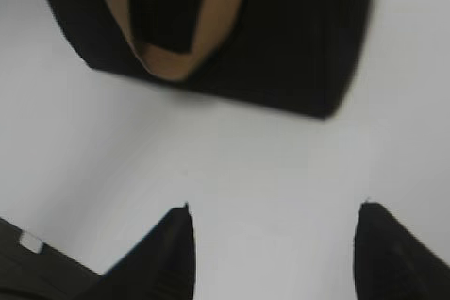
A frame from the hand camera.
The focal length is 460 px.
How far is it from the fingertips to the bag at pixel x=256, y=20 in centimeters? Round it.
24 cm
